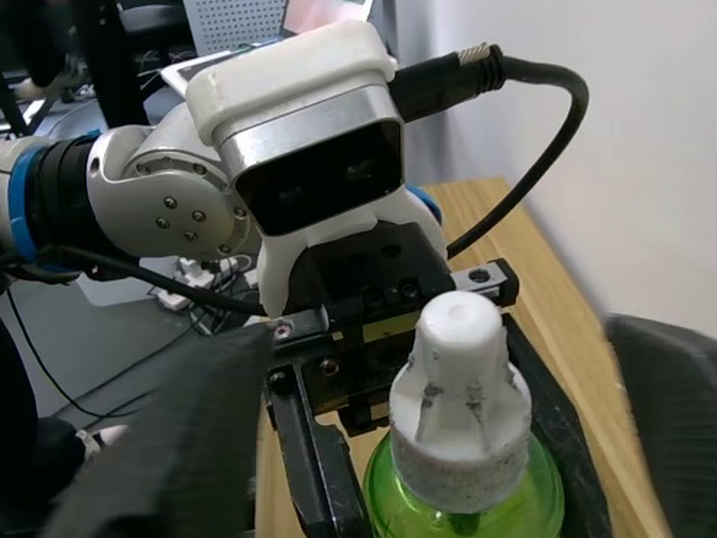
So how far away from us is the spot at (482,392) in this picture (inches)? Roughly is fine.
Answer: Estimated at 4 inches.
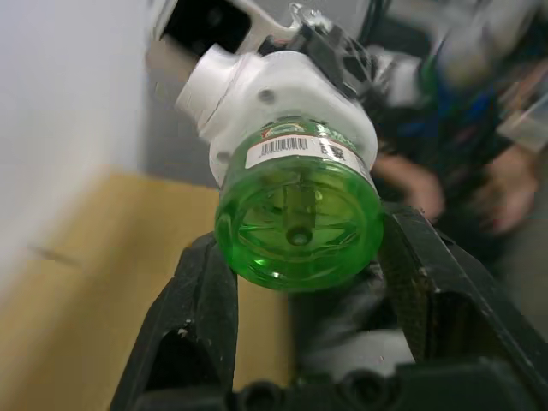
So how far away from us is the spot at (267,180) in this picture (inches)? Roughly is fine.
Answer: Estimated at 3 inches.
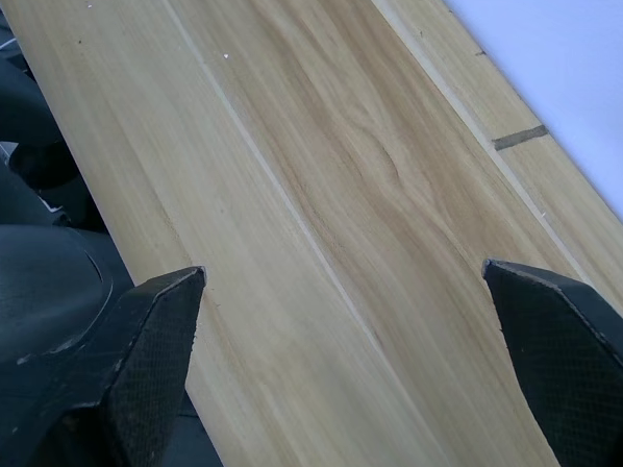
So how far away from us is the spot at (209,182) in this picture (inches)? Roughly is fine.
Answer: Estimated at 11 inches.
